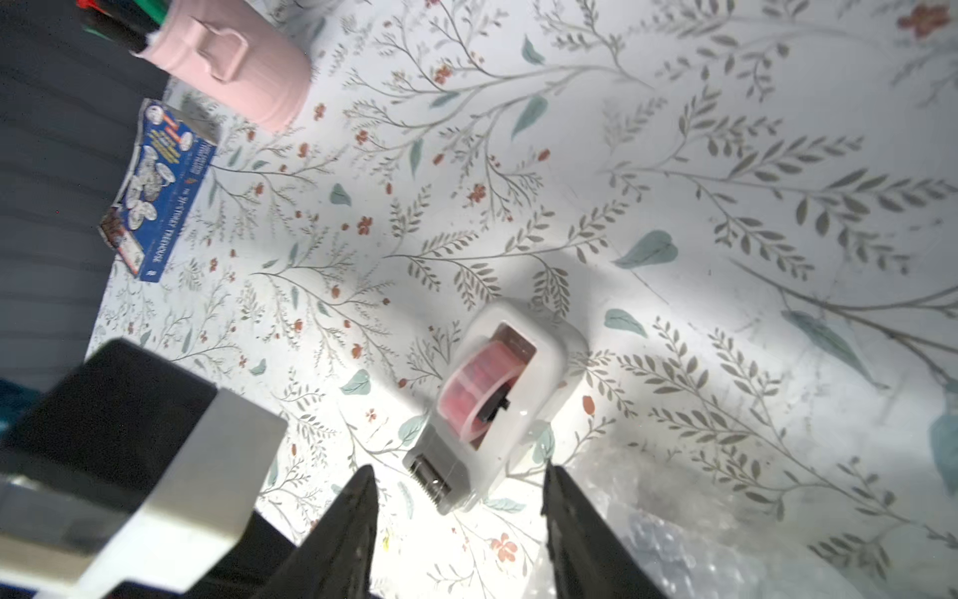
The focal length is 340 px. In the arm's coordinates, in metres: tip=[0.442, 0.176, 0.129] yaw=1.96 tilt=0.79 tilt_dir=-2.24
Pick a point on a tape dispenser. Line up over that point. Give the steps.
Tape dispenser: pixel (507, 388)
Going straight down, the gripper lands at: (554, 426)
Offset right in the picture ~ -0.015 m
Offset up in the picture ~ 0.021 m
Picture right, in the arm's axes = (cos(yaw), sin(yaw)) = (cos(1.96), sin(1.96)) = (-0.379, 0.925)
Picture up, in the arm's axes = (-sin(yaw), cos(yaw)) = (-0.925, -0.379)
Move = offset right * picture right + offset up * picture up = -0.015 * (-0.379, 0.925) + 0.021 * (-0.925, -0.379) = (-0.014, -0.022) m
New position = tip + move = (0.442, 0.176) + (-0.014, -0.022) = (0.428, 0.154) m
Distance to move = sqrt((-0.014)**2 + (-0.022)**2) = 0.026 m
Lined up before the move (within 0.02 m)? 0.026 >= 0.02, so no
